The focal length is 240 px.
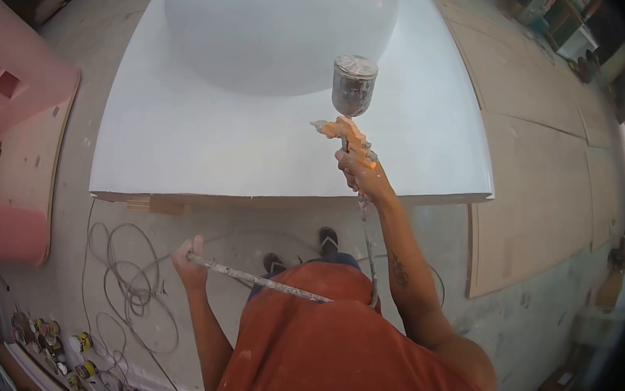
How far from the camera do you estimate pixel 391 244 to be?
0.444m

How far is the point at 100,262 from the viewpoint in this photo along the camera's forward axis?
54.06 inches

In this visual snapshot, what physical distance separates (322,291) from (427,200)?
0.502 metres

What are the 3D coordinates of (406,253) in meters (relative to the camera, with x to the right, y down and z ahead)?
(0.181, 0.110, 0.430)

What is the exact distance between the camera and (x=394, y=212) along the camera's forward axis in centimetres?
43.2

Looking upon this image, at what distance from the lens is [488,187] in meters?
0.739

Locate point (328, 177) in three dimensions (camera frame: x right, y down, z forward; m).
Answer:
(0.045, -0.052, 0.696)

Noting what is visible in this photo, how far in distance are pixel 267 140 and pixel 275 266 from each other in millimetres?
939

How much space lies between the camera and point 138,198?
2.407 ft

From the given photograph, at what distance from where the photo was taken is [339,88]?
39.2 centimetres

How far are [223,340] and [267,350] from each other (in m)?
0.208

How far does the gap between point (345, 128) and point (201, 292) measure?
42.2cm

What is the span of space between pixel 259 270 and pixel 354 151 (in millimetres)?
1201

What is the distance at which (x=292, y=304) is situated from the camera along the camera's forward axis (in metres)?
0.411

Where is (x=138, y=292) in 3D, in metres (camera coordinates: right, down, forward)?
(-1.244, 0.749, 1.345)

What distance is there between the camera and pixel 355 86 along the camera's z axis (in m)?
0.374

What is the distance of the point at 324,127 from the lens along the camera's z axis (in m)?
0.450
